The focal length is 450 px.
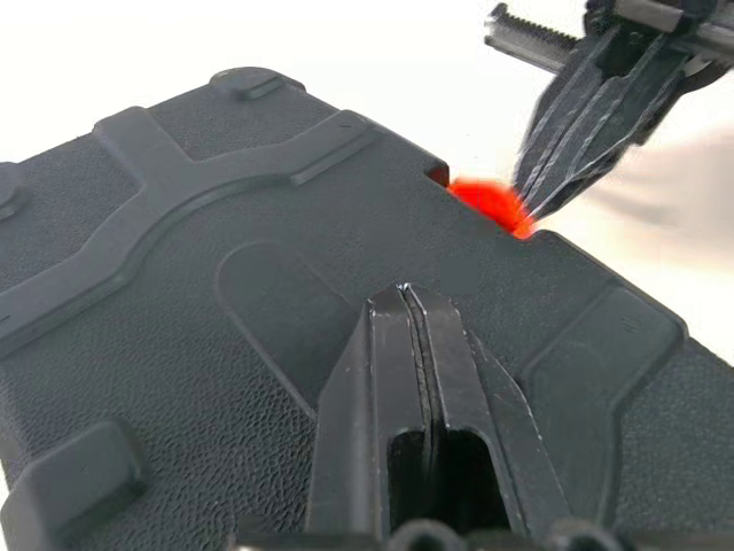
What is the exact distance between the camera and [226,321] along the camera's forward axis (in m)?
0.108

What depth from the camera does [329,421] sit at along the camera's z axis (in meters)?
0.062

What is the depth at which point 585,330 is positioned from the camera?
0.106 metres

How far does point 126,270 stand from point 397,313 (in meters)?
0.080

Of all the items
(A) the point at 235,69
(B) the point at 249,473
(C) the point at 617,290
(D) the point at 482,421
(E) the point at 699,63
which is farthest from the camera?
(A) the point at 235,69

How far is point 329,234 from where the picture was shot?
0.129 metres

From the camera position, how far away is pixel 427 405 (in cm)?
6.1

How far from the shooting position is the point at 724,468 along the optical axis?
90 millimetres

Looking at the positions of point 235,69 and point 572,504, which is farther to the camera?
point 235,69

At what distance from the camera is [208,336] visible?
4.14 inches

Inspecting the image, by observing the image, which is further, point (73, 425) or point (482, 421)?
point (73, 425)

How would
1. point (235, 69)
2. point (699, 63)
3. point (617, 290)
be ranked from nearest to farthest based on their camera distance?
point (617, 290), point (699, 63), point (235, 69)

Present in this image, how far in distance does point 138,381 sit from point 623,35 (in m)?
0.168

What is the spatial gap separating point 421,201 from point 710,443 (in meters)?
0.089

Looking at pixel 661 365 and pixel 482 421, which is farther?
pixel 661 365

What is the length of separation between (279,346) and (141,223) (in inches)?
2.48

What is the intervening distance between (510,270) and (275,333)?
0.198 feet

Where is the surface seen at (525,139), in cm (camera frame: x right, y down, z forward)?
(5.0, -4.3, 13.9)

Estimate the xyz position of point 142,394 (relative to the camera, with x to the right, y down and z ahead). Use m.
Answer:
(-0.049, 0.025, 0.099)

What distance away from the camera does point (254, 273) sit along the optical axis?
0.391 feet

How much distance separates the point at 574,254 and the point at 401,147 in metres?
0.067

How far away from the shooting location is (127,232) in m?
0.129

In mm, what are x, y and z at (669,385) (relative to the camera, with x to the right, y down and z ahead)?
(67, 23, 99)
